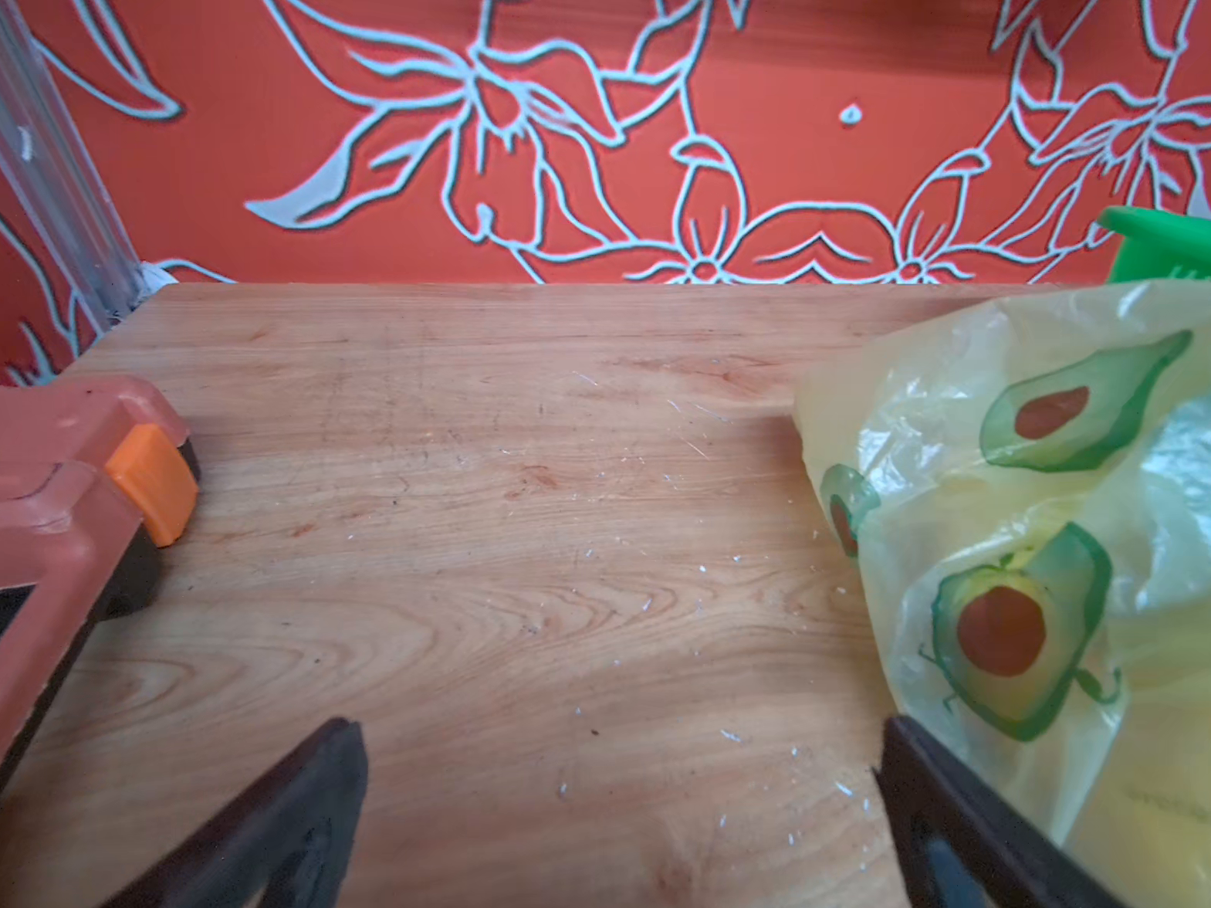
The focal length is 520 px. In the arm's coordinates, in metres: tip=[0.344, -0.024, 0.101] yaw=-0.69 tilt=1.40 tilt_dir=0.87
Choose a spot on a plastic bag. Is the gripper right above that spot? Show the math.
Plastic bag: pixel (1080, 465)
Where the gripper would land: (610, 904)
Offset right in the image ≈ 0.142 m
Offset up in the image ≈ 0.078 m
Image right, in the arm's axes = (cos(yaw), sin(yaw)) = (cos(-0.69), sin(-0.69)) = (0.771, -0.637)
Image up, in the arm's axes = (-sin(yaw), cos(yaw)) = (0.637, 0.771)
Move = offset right × image right + offset up × image up = 0.142 × (0.771, -0.637) + 0.078 × (0.637, 0.771) = (0.159, -0.030) m
Target = tip + move = (0.344, -0.024) + (0.159, -0.030) = (0.503, -0.054) m
Distance to move = √(0.159² + (-0.030)²) = 0.162 m
Lined up (within 0.02 m)? 0.162 ≥ 0.02, so no
